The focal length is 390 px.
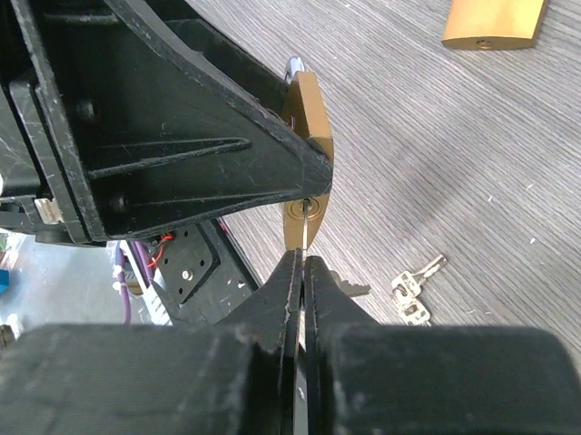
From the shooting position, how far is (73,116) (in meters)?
0.104

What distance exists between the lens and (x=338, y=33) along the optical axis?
32.8 centimetres

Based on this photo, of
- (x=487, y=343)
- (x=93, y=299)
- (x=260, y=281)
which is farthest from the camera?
(x=93, y=299)

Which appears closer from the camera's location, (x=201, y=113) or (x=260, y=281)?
(x=201, y=113)

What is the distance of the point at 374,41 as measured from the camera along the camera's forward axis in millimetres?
305

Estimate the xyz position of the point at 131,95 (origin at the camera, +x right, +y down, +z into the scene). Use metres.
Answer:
(-0.045, -0.034, 0.113)

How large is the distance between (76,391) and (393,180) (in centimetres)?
26.6

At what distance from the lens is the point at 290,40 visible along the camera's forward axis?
0.362 m

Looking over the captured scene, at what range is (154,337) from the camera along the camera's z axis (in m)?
0.035

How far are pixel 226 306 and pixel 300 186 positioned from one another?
24.9 cm

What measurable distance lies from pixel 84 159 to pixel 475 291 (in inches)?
8.64

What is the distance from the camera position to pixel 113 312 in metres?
0.471

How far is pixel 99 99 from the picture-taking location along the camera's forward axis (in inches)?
4.38

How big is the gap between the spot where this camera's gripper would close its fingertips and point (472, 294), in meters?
0.141

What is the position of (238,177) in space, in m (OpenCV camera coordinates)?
(-0.018, -0.014, 0.135)

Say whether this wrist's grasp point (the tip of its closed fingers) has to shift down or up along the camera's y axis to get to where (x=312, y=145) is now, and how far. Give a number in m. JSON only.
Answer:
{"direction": "up", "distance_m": 0.043}

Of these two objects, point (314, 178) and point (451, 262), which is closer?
point (314, 178)

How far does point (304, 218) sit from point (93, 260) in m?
0.442

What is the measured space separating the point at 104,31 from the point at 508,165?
0.224m

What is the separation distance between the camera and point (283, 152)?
13.3 centimetres

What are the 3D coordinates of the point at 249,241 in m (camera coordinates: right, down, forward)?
(-0.037, 0.022, 0.358)

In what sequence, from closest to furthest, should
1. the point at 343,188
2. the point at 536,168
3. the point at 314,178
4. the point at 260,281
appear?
the point at 314,178 < the point at 536,168 < the point at 343,188 < the point at 260,281

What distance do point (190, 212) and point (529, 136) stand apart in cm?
20.7

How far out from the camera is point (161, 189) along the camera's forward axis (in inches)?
5.15

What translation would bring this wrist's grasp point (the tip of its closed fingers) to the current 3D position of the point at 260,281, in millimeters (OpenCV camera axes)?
(-30, 38, 194)

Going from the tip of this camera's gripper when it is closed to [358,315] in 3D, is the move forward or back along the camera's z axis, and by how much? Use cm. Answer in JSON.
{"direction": "back", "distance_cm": 6.3}

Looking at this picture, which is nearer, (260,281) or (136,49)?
(136,49)
